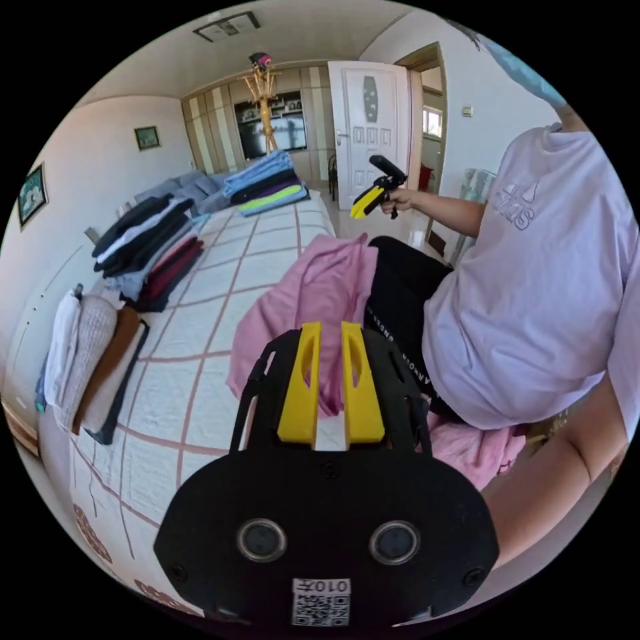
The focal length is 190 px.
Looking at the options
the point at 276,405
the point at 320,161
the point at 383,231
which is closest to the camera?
the point at 276,405

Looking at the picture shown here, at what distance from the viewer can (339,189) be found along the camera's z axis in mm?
2196

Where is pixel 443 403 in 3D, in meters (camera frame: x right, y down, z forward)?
(0.281, 0.178, 0.359)

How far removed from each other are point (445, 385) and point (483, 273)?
233 mm

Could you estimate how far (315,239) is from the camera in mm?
645

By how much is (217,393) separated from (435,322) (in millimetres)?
481

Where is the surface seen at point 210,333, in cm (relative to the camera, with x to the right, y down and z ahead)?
(-28.7, 1.9, 42.8)

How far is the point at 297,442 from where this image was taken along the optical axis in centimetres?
6.1

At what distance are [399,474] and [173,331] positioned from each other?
2.035 ft

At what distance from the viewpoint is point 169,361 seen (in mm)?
388

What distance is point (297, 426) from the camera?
0.07m

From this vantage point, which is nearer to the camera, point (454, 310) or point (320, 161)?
point (454, 310)

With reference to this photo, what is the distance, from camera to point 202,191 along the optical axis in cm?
231.4

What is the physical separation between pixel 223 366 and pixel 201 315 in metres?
0.21

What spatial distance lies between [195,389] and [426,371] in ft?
1.71

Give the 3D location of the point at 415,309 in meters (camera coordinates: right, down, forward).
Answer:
(0.247, -0.044, 0.460)

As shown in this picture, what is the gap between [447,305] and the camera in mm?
349

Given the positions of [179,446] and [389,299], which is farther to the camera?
[389,299]

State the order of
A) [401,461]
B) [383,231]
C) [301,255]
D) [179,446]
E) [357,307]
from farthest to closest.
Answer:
[383,231] → [301,255] → [357,307] → [179,446] → [401,461]

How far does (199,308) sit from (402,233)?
228.0cm

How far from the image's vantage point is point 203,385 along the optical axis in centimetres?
34.5

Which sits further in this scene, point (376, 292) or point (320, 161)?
point (320, 161)

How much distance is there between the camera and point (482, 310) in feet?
0.85
